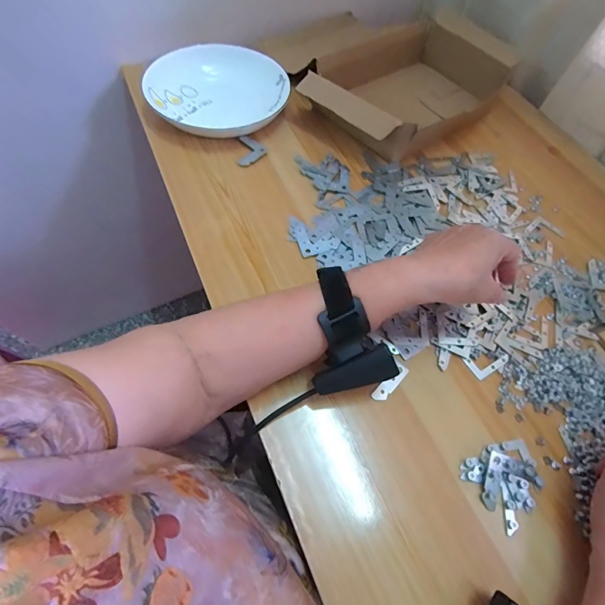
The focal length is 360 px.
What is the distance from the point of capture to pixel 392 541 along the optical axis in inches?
11.17

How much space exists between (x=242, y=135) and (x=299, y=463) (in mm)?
430

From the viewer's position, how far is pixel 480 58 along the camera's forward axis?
0.560 meters

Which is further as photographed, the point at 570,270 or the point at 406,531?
the point at 570,270

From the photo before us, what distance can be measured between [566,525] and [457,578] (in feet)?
0.337

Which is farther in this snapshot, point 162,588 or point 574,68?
point 574,68

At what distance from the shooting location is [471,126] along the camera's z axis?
562 millimetres

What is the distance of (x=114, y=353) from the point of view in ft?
0.764

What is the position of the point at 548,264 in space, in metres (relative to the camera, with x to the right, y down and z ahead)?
(0.296, -0.046, 0.431)

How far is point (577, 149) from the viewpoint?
0.554 m

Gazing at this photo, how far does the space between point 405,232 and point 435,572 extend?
0.330m

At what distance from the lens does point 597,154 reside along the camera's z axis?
0.556 metres

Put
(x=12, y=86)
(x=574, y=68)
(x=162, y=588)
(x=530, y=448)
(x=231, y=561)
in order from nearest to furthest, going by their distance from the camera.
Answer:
(x=162, y=588), (x=231, y=561), (x=530, y=448), (x=12, y=86), (x=574, y=68)

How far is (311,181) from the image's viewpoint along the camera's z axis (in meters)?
0.474

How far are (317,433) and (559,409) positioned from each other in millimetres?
234

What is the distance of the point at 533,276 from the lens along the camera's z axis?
41.9cm

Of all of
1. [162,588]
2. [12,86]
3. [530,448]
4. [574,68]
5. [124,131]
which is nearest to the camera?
[162,588]

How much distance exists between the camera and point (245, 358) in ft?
0.852

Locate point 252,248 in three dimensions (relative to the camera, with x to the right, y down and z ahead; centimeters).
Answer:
(-5.8, -6.2, 41.1)

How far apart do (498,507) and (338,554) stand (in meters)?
0.138

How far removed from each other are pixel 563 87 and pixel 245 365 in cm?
64.8

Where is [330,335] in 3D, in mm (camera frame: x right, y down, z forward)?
(21, 25, 271)

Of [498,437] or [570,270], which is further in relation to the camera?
[570,270]
